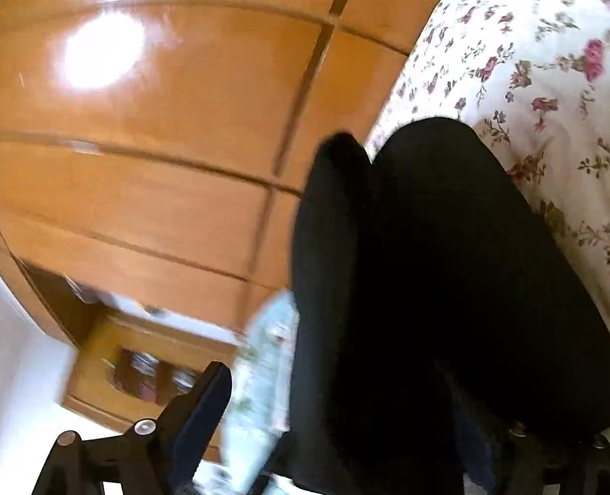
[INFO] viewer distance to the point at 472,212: 11.4 centimeters
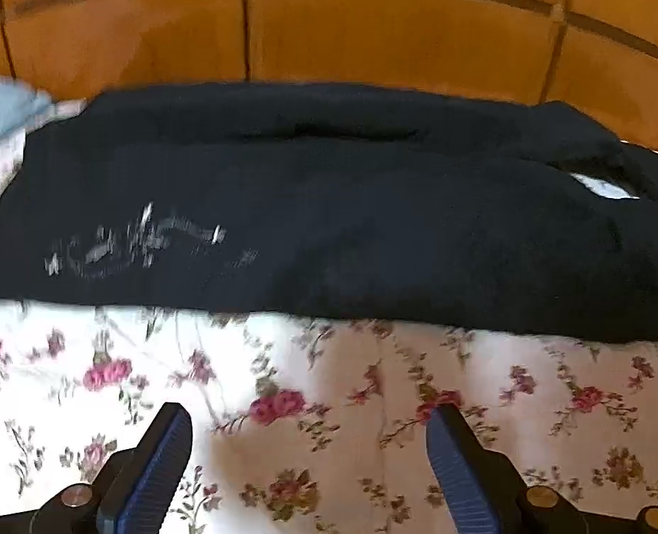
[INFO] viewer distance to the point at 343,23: 48.4 centimeters
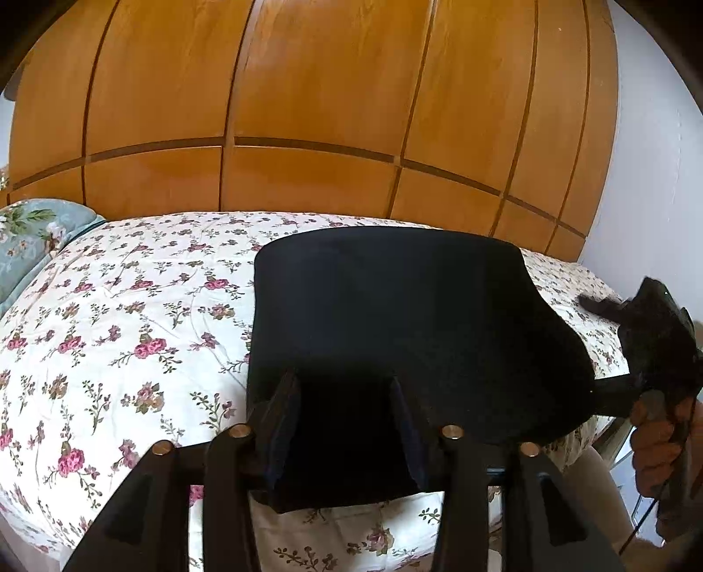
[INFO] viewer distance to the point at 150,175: 42.9 centimeters
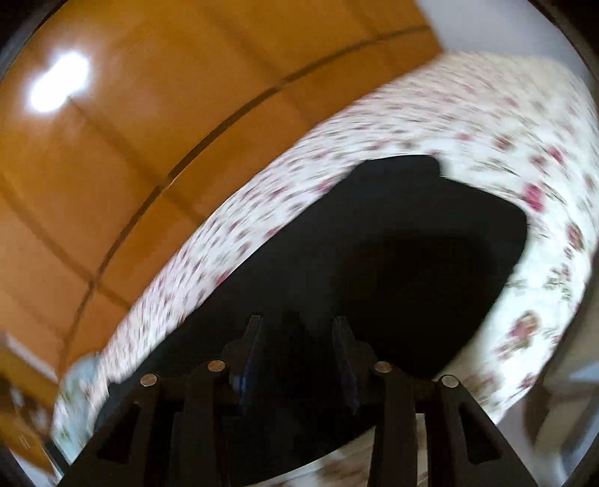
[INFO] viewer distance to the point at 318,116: 54.6 centimeters
